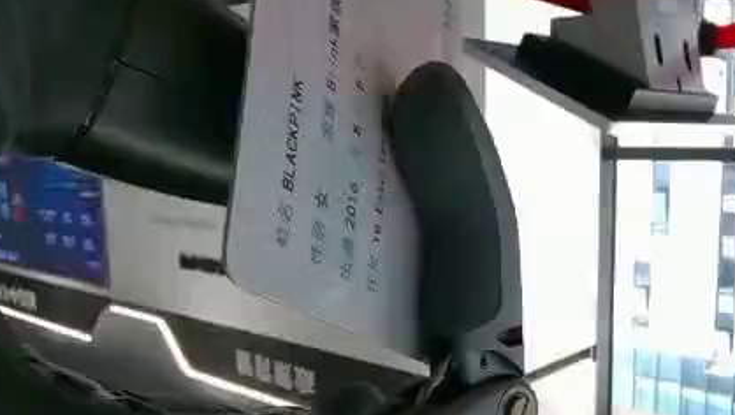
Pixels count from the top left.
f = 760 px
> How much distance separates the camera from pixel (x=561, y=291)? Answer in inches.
138.2
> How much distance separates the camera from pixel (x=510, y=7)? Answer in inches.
127.0
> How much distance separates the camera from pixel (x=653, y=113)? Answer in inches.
42.0
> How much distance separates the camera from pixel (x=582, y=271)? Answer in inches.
142.9
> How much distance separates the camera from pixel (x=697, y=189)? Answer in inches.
138.9
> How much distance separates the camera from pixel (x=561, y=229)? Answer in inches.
137.8
